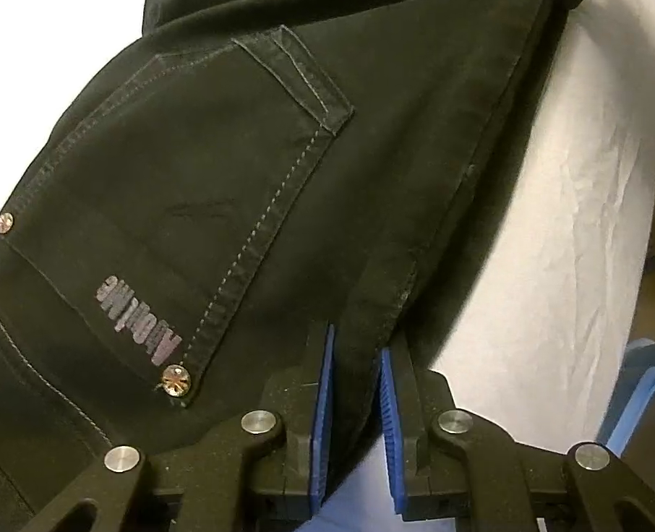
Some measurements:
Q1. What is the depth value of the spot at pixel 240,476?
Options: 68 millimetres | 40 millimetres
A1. 68 millimetres

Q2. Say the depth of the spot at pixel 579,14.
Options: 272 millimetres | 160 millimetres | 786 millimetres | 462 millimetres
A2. 160 millimetres

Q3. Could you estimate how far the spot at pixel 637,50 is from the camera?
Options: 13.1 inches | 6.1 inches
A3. 6.1 inches

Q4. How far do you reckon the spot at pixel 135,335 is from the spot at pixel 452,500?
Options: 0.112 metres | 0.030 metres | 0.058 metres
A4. 0.112 metres

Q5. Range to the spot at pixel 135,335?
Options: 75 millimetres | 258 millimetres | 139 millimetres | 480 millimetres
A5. 139 millimetres

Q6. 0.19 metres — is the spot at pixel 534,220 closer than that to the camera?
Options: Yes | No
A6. Yes

